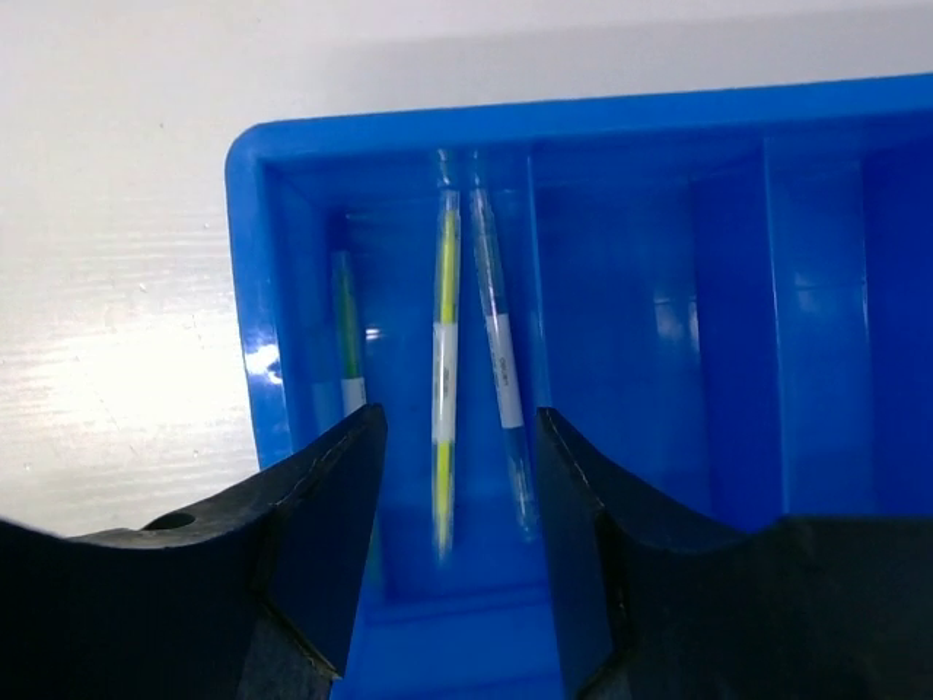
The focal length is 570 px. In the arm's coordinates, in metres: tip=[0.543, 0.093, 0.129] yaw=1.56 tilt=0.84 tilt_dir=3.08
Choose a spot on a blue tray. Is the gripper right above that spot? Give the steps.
Blue tray: pixel (717, 254)
Where the gripper would land: (452, 384)
Error right in the image ≈ 0.109 m
Error up in the image ≈ 0.055 m
Image right, in the arm's axes = (cos(yaw), sin(yaw)) = (cos(1.56), sin(1.56)) = (0.011, 1.000)
Image up, in the arm's axes = (-sin(yaw), cos(yaw)) = (-1.000, 0.011)
Move = error right × image right + error up × image up = 0.109 × (0.011, 1.000) + 0.055 × (-1.000, 0.011) = (-0.054, 0.110) m
Goal = tip + move = (0.543, 0.093) + (-0.054, 0.110) = (0.489, 0.203) m
Distance to move = √((-0.054)² + 0.110²) = 0.123 m
Lined up (within 0.02 m)? 0.123 ≥ 0.02, so no
